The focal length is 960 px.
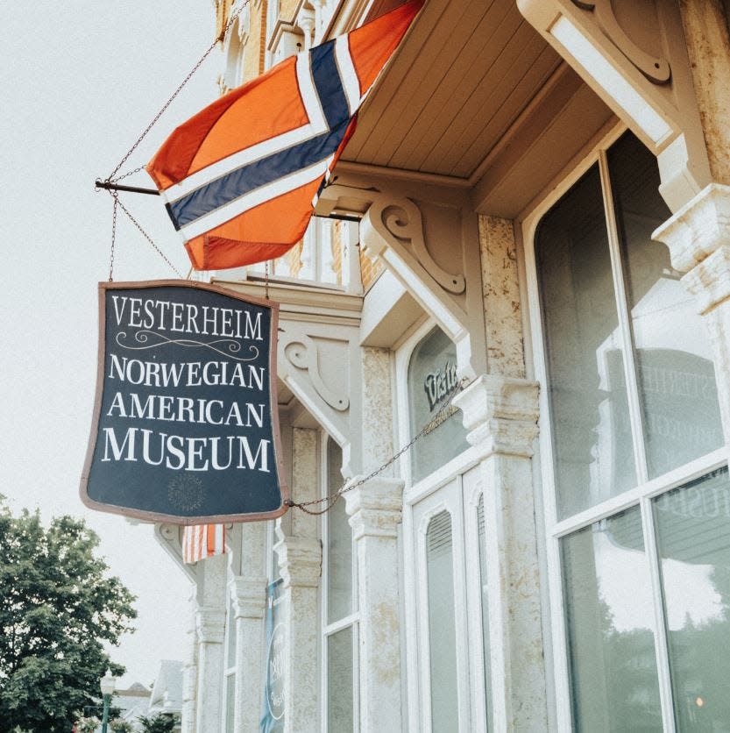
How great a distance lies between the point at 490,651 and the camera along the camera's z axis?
16.1 feet

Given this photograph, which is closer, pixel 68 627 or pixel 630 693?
pixel 630 693

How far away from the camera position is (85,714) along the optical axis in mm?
24781

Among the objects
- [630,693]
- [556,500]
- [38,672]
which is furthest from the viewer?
[38,672]

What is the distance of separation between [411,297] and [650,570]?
2.78 meters

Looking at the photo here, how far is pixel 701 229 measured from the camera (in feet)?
9.75

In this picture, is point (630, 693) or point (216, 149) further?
point (216, 149)

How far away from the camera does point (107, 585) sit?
2748 cm

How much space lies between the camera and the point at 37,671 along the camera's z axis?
78.8 feet

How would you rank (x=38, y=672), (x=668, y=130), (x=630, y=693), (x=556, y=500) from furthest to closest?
(x=38, y=672), (x=556, y=500), (x=630, y=693), (x=668, y=130)

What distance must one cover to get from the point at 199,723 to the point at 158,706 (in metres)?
47.4

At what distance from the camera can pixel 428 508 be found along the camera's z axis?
6113 millimetres

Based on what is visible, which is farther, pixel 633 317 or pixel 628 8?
pixel 633 317

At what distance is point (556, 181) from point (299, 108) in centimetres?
135

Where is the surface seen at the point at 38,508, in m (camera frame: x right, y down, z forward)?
(-9.36, 4.09, 27.69)

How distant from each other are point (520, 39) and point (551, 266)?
1.20 metres

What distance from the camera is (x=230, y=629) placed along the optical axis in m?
11.3

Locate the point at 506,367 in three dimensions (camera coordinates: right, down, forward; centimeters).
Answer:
(71, 1, 482)

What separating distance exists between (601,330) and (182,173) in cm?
210

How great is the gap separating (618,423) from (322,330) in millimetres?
3030

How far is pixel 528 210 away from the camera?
5109mm

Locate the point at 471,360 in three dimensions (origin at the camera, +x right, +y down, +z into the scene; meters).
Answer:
(0.52, -0.03, 4.76)

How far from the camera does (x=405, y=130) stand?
4.80 meters
